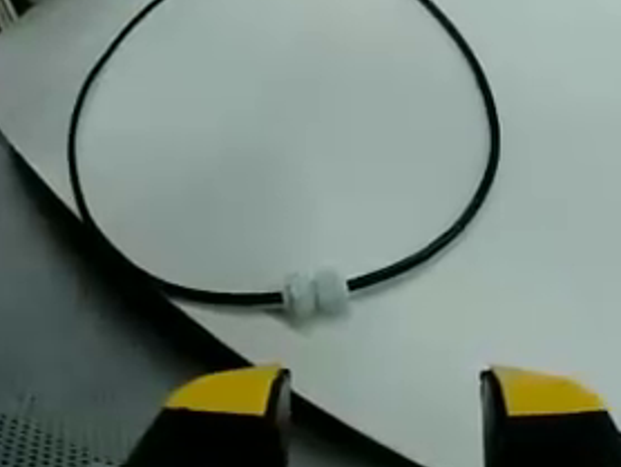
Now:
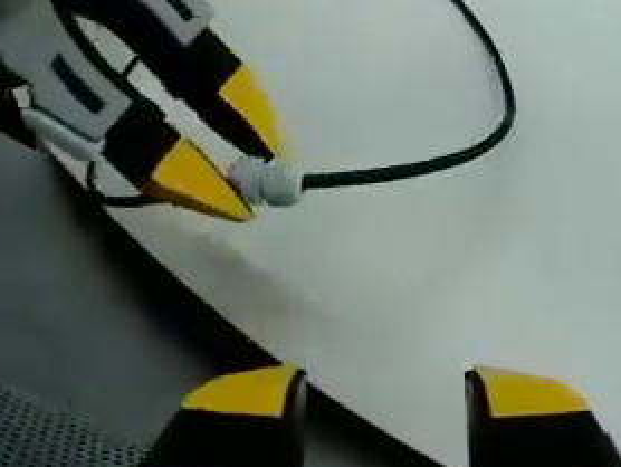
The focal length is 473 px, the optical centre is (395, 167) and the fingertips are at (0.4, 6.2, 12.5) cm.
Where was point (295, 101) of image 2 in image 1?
[261, 96]
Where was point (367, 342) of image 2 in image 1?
[344, 339]
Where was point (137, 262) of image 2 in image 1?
[99, 252]
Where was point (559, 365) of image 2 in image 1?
[553, 360]
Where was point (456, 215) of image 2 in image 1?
[429, 211]
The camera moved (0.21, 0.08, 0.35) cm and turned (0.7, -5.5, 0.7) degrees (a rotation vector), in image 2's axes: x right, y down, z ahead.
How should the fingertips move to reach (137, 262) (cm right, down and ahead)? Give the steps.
Match in image 1: (99, 252)
Lens distortion: too large to triangulate
Depth by eye ≈ 27.4 cm
Right of the camera ≈ -17.0 cm
Down from the camera ≈ 6.3 cm
From the fingertips = (right, down, depth) - fingertips = (-17.0, 6.3, 27.4) - (0.4, 6.2, 12.5) = (-17.4, 0.1, 14.9) cm
Between the fingers? no
